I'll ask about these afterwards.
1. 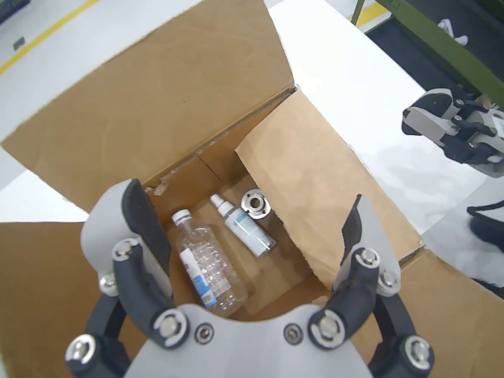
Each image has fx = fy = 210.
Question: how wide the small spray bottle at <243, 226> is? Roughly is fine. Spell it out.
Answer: four centimetres

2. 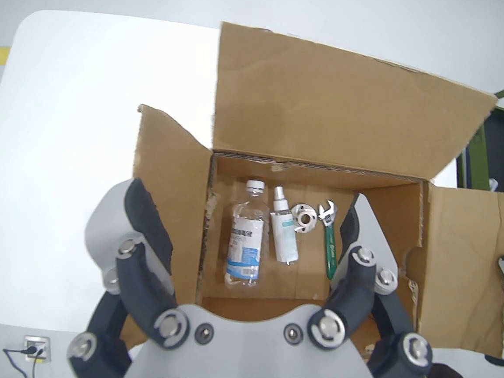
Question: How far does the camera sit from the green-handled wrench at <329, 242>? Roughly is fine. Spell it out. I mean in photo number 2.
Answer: forty-one centimetres

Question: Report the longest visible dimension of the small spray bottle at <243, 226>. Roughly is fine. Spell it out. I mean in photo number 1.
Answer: fifteen centimetres

